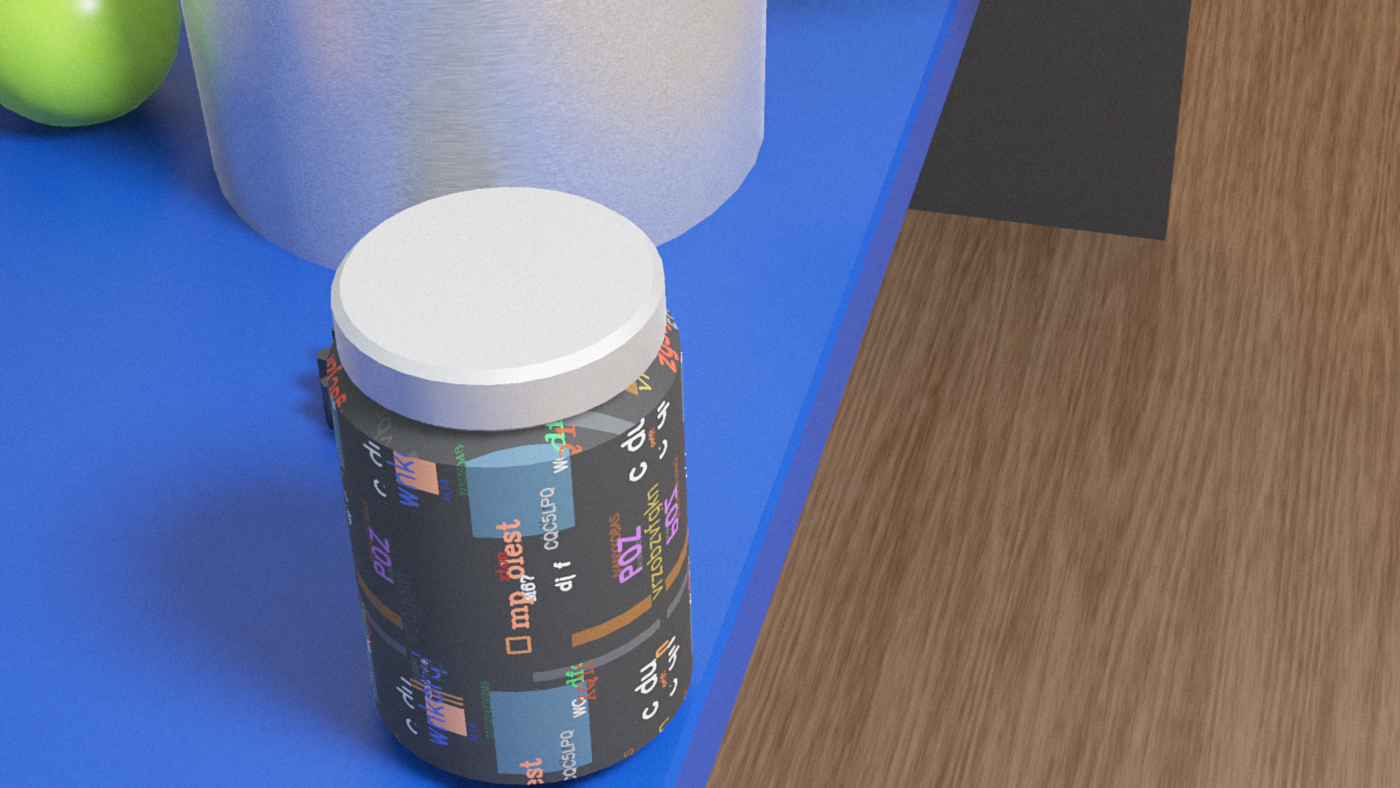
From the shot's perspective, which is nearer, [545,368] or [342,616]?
[545,368]

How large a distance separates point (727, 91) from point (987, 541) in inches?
50.00

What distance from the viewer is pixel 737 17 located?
2.291 feet

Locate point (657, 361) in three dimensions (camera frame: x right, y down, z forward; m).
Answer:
(-0.009, -0.007, 0.511)

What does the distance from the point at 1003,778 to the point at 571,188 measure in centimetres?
114.0

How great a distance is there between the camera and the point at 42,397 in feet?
2.186

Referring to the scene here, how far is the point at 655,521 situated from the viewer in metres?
0.521

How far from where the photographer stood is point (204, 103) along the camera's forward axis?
722 millimetres

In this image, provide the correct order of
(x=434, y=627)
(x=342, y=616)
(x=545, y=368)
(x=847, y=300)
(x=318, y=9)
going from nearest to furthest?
(x=545, y=368) → (x=434, y=627) → (x=342, y=616) → (x=318, y=9) → (x=847, y=300)

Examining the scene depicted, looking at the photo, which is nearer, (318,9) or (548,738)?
(548,738)

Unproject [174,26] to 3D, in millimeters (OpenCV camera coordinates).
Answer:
(-156, -109, 758)

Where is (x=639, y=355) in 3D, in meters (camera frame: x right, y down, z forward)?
(-0.012, -0.008, 0.498)

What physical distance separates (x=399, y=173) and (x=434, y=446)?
199mm

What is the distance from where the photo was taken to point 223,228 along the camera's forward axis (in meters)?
0.726

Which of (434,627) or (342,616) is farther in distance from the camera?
(342,616)

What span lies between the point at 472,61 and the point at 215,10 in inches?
3.02

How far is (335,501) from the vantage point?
2.068 feet

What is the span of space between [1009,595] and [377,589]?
140.4cm

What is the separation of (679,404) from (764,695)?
4.330 feet

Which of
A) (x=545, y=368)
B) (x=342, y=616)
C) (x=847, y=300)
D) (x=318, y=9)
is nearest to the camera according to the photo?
(x=545, y=368)

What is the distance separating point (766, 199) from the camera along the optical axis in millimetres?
731

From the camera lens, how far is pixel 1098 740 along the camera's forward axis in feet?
5.833

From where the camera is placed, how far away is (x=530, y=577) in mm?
509
